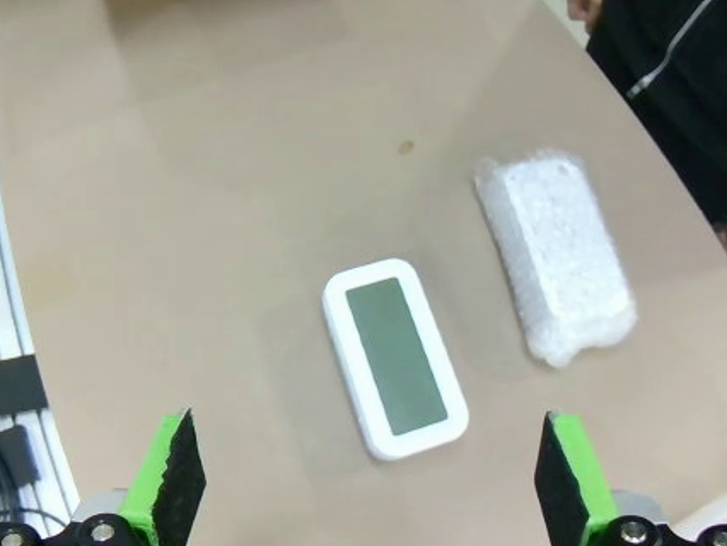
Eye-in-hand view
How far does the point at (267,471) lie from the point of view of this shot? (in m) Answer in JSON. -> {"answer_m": 0.43}
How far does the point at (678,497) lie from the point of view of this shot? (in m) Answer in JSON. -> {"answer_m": 0.44}
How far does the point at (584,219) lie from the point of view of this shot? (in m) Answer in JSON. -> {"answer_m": 0.47}
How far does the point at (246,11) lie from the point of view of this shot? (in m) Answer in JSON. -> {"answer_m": 0.60}
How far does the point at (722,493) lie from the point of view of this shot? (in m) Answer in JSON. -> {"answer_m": 0.44}
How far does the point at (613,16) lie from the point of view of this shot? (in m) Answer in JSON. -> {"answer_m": 0.65}
